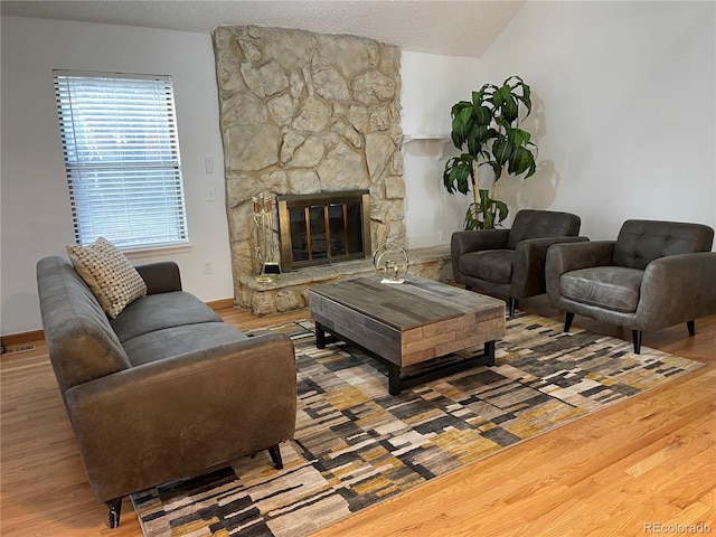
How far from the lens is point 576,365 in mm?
3033

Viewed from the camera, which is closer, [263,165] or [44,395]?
[44,395]

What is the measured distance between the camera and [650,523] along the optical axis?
1.71 metres

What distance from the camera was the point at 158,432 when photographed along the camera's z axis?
174 centimetres

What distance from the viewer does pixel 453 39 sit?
513 cm

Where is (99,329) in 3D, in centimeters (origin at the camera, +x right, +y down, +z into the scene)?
(-87, 20, 168)

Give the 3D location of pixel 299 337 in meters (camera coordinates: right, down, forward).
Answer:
(-0.43, 0.51, 3.70)

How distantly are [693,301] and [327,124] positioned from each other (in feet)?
10.7

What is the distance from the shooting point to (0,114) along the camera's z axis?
3521 mm

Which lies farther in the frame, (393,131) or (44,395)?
(393,131)

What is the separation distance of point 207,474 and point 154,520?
0.95ft

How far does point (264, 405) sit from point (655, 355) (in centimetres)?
255

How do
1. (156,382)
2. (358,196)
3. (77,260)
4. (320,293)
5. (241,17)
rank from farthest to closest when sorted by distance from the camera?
(358,196)
(241,17)
(320,293)
(77,260)
(156,382)

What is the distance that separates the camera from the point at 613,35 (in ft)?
14.1

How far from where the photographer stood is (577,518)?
1.75 m

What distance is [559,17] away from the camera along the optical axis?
15.4ft

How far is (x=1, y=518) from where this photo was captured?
1864 mm

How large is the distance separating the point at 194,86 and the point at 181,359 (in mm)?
3073

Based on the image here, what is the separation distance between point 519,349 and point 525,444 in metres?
1.17

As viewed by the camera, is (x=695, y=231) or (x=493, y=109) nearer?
(x=695, y=231)

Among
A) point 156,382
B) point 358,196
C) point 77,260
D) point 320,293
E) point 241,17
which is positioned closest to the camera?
point 156,382

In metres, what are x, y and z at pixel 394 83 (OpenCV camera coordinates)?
(0.37, -1.87, 5.05)

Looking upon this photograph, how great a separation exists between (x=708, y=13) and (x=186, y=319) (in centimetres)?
421
